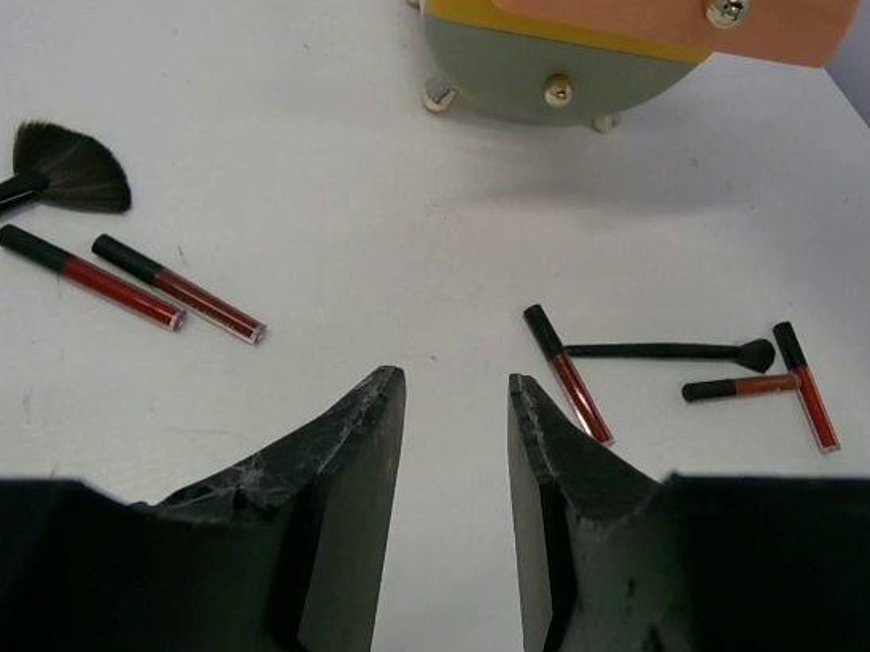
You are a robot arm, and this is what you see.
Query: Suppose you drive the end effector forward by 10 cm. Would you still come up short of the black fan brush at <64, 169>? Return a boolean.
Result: True
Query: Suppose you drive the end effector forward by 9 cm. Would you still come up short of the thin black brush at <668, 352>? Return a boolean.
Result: True
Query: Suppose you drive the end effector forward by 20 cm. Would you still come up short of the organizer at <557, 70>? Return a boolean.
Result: True
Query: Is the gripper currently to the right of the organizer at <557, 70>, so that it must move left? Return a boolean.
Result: False
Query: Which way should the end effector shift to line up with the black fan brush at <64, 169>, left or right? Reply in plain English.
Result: The lateral correction needed for the black fan brush at <64, 169> is to the left.
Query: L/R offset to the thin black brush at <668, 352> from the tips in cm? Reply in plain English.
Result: The arm's lateral step to align the jaws with the thin black brush at <668, 352> is 14.1 cm to the right.
